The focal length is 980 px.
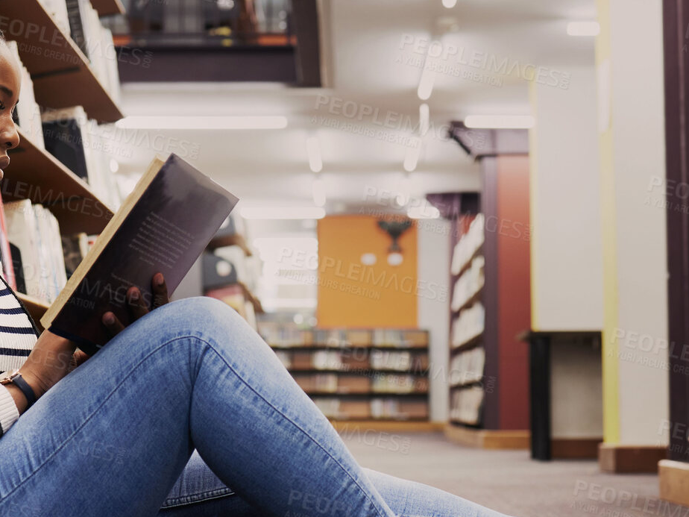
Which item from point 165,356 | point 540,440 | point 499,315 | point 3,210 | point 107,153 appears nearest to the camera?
point 165,356

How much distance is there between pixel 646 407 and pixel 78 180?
305 centimetres

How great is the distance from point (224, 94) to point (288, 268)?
730cm

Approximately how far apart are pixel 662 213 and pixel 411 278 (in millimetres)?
7210

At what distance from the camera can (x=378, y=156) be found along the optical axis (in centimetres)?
851

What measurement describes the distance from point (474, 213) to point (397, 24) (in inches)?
179

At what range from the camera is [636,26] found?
457 centimetres

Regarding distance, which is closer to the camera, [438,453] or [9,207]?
[9,207]

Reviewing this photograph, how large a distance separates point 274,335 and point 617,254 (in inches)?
273

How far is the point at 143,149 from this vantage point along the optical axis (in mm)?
8171

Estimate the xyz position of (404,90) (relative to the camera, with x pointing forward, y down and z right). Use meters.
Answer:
(6.74, -1.15, 0.41)

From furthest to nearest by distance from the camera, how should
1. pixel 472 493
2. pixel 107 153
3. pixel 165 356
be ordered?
pixel 472 493 → pixel 107 153 → pixel 165 356

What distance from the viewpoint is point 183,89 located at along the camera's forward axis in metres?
6.47

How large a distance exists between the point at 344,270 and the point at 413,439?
3172mm

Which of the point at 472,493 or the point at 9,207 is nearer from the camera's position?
the point at 9,207

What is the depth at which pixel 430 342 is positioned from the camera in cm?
1121

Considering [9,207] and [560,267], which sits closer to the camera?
[9,207]

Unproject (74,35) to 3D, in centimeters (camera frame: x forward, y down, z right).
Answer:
(251, -56, -68)

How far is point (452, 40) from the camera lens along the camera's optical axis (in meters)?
5.92

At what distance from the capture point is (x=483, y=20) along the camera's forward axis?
18.4 ft

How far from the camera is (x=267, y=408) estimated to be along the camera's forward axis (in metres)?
0.97

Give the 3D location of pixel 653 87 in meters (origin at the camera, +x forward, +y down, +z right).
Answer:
(4.51, -0.78, 1.42)

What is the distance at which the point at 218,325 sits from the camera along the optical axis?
1.00 metres
